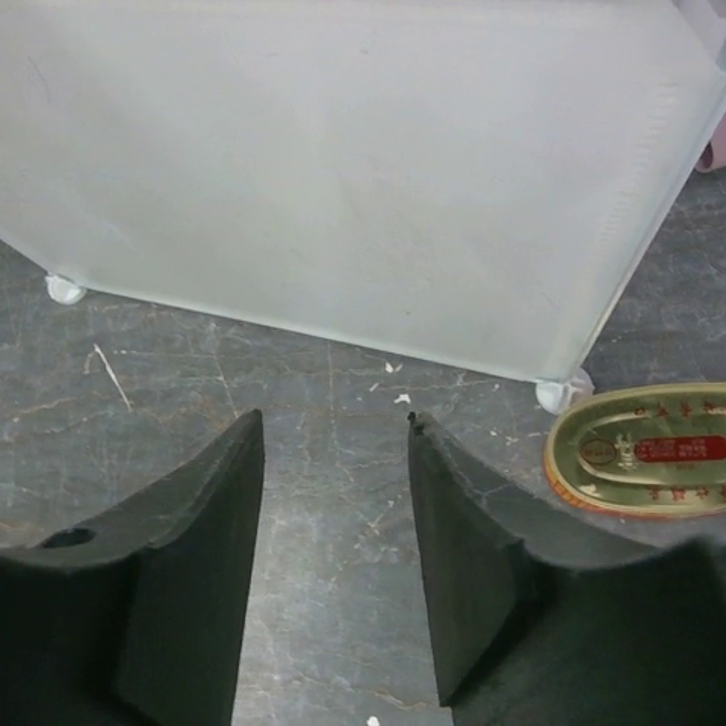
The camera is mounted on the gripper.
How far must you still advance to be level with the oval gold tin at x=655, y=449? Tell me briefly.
9.1 cm or so.
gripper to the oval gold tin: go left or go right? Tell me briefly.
I'm going with right.
